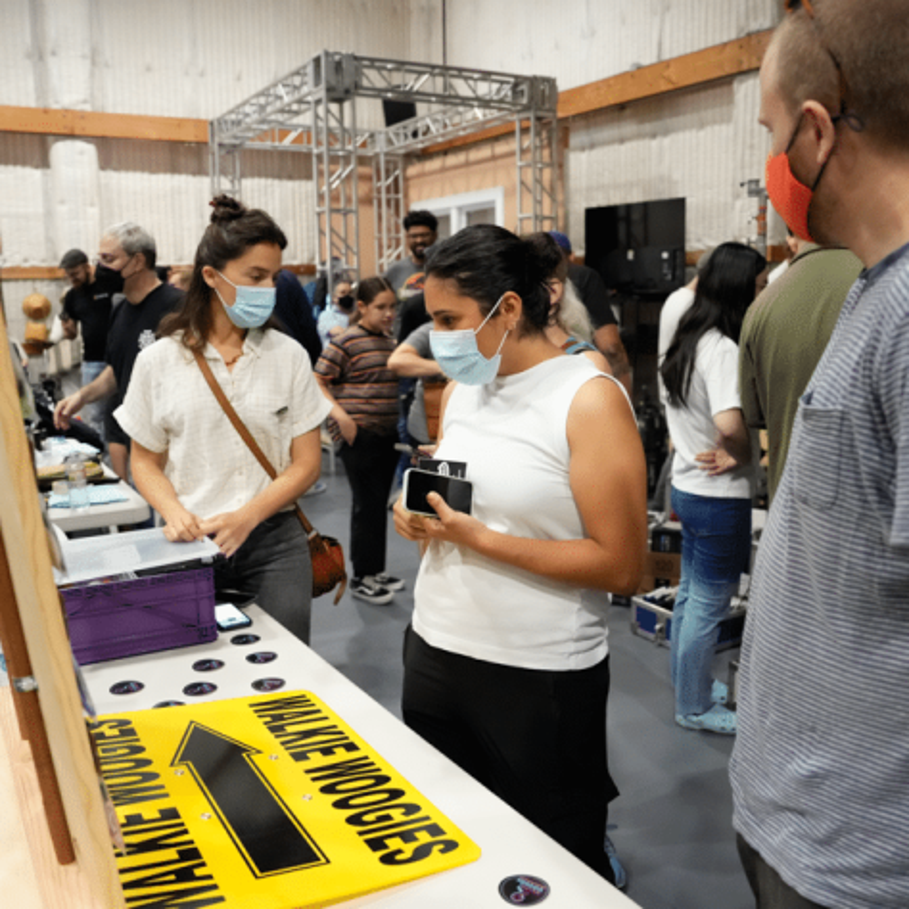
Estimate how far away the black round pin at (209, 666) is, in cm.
166.5
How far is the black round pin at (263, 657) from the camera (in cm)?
170.7
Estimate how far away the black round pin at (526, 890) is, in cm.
100.9
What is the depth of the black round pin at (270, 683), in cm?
158.8
